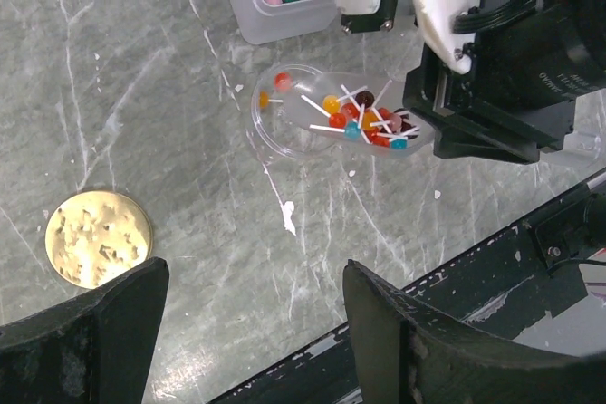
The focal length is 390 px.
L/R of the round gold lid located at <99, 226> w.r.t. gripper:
left
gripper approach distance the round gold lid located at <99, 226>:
12.0cm
